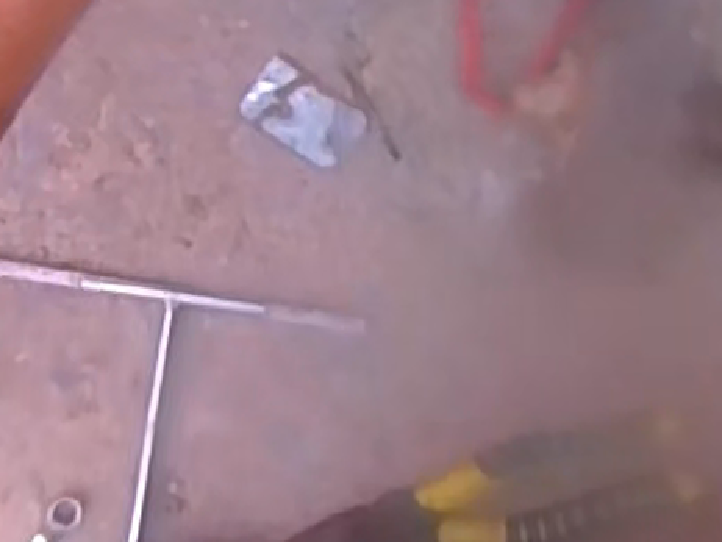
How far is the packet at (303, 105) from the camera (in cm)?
54.5
